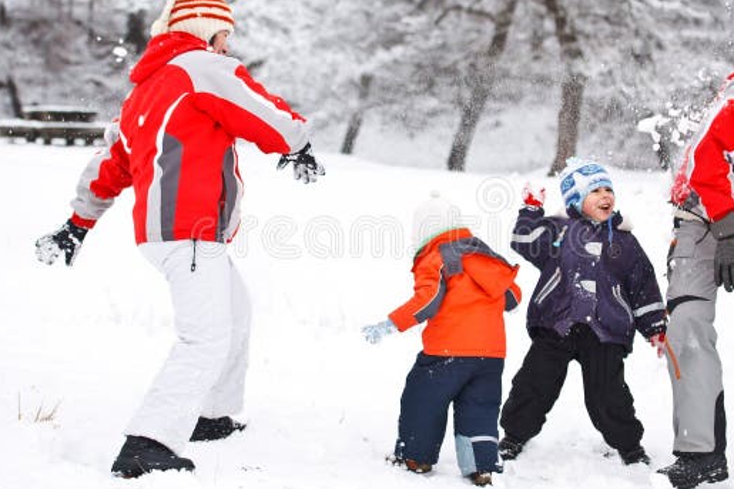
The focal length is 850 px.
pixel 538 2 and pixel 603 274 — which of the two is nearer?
pixel 603 274

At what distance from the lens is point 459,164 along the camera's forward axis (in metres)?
19.5

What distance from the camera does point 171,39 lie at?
12.5 feet

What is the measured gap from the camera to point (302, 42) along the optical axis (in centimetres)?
2155

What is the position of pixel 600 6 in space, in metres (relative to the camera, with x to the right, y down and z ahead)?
(4.99, -5.08, 17.87)

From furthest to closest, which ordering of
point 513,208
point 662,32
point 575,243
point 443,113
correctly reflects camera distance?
point 443,113 → point 662,32 → point 513,208 → point 575,243

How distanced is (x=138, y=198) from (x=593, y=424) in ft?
8.63

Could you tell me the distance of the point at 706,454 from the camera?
3880 millimetres

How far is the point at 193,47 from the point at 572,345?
8.02 feet

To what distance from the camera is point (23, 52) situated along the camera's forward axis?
104ft

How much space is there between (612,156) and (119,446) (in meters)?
14.5

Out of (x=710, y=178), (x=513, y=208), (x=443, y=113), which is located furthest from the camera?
(x=443, y=113)

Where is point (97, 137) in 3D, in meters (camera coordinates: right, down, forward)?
(-7.01, -2.80, 22.53)

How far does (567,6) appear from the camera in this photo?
1799 cm

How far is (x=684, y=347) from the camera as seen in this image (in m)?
3.99

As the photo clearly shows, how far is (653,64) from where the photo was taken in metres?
17.1

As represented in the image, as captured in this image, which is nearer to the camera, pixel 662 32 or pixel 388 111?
pixel 662 32

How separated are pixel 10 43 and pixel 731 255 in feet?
104

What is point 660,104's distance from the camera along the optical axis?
15555 millimetres

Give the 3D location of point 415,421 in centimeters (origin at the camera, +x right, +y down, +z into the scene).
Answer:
(23, 84, 410)

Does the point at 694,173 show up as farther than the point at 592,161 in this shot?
No

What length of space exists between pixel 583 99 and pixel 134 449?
16098 millimetres

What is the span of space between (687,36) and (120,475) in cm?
1703
